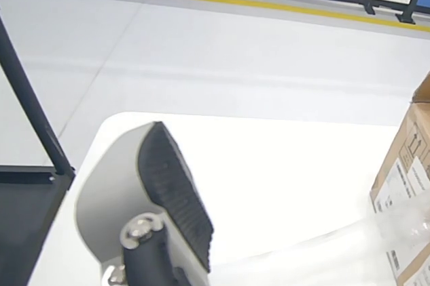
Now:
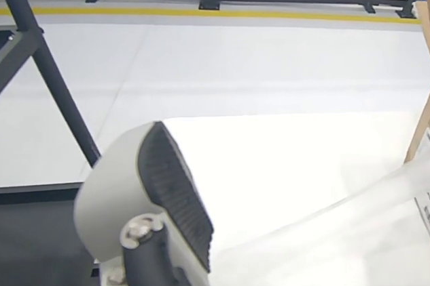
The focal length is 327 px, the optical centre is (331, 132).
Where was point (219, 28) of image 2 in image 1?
[214, 14]
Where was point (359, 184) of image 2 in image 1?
[318, 201]
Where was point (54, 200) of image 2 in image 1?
[7, 182]
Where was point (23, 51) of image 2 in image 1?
out of view
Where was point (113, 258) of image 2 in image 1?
on the gripper
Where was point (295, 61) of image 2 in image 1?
[287, 56]
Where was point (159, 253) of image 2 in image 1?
on the gripper
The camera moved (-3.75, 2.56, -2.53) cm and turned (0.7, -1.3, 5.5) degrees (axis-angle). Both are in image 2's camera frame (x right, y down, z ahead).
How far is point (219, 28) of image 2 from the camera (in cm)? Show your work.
Match in image 1: (214, 14)
Lens distortion: small
With the camera's turn undone = (214, 14) rotated by (-0.7, 1.3, -5.5) degrees = (212, 31)
Disparity in x = 212 − 219 = -7 px, too small to triangulate
Depth ≈ 205.3 cm
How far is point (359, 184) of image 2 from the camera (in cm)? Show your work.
Match in image 1: (318, 201)
Lens distortion: small
With the camera's turn undone = (318, 201) rotated by (-0.7, 1.3, -5.5) degrees = (332, 206)
Disparity in x = 332 − 359 = -27 px
Pixels from centre = 332 − 331 = 1 px
Depth = (focal length × move right − pixels from centre × move ahead) ÷ disparity = (327 × (-3.75) − 1 × (-2.53)) ÷ (-27) = (-1226.25 − (-2.53)) ÷ (-27) = -1223.72 ÷ (-27) = 45.3 cm
